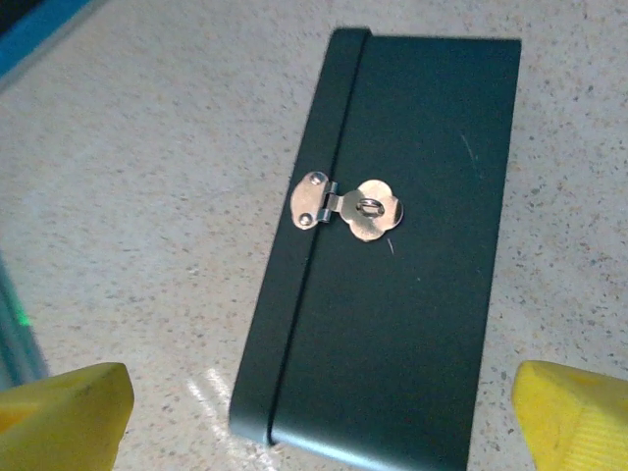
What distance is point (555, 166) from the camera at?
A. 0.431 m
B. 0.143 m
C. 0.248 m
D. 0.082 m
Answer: C.
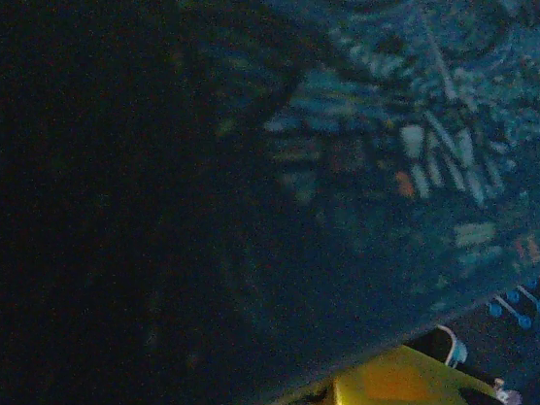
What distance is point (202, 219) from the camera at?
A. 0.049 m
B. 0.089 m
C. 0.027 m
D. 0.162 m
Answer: A.
